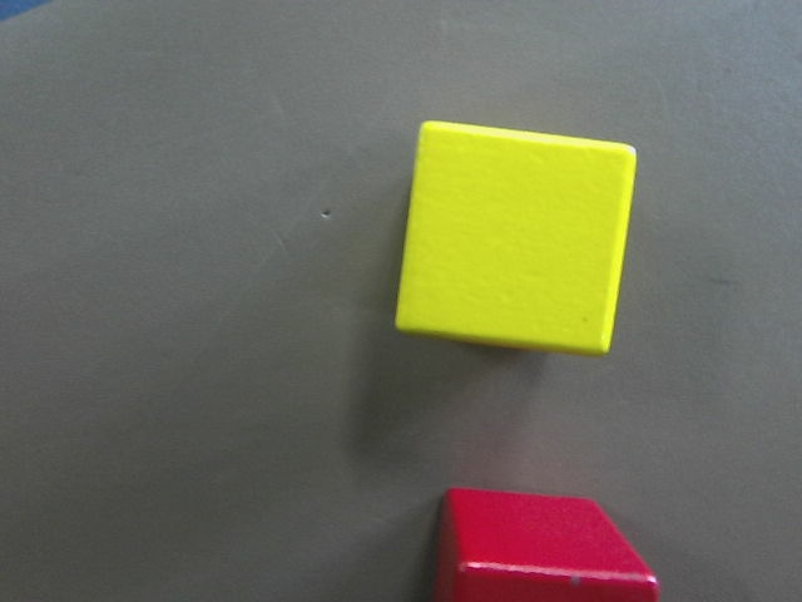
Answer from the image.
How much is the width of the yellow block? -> 4.9 cm
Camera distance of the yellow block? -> 13.0 cm
